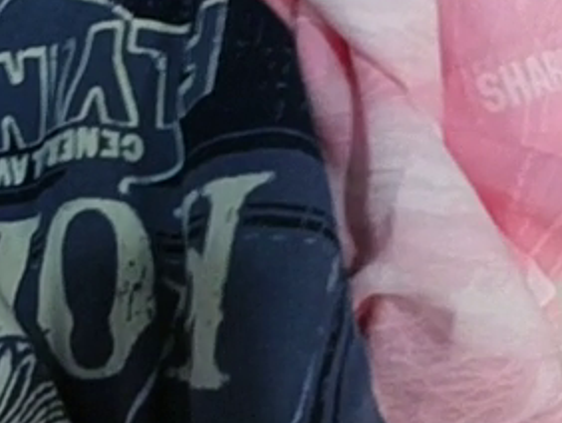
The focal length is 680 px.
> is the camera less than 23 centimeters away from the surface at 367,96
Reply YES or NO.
YES
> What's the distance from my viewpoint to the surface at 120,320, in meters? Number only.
0.130
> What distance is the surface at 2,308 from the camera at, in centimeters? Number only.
13.5
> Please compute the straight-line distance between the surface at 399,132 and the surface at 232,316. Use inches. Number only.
1.7
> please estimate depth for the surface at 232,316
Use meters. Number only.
0.103
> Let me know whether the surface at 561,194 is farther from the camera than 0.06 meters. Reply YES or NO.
YES
